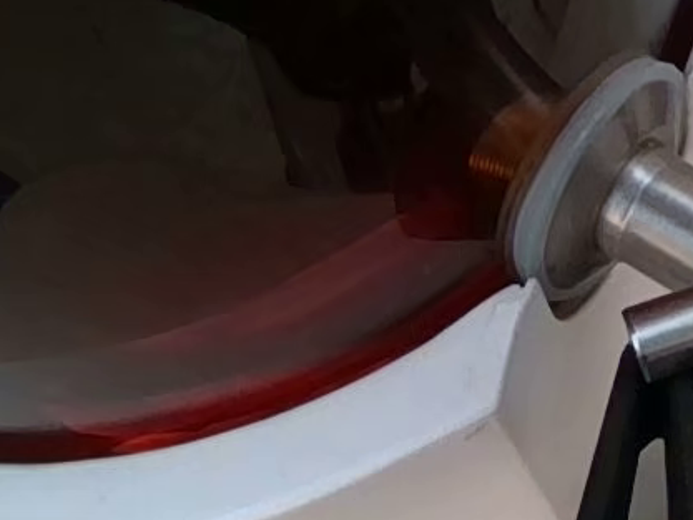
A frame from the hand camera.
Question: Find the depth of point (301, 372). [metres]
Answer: 0.141

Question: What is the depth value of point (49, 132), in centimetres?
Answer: 11.7

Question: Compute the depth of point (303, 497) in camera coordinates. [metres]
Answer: 0.134

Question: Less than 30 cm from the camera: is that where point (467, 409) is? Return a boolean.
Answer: true

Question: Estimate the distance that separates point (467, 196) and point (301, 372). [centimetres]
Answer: 3.1

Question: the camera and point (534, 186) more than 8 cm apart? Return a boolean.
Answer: true

